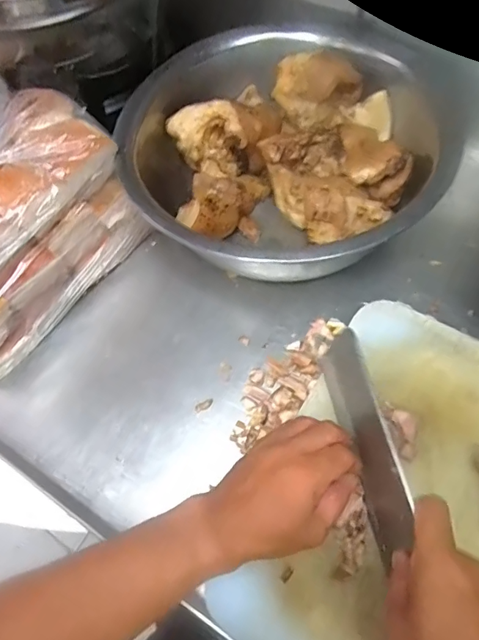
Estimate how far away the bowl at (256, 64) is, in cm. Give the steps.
Edge pixels: (117, 153), (462, 153)
Physical size ~ 43.3 cm
Apparent size = 462 - 117 = 345 px
Focal length ~ 460 px
Distance from the camera = focal length * physical size / apparent size = 460 * 43.3 / 345 = 57.7 cm
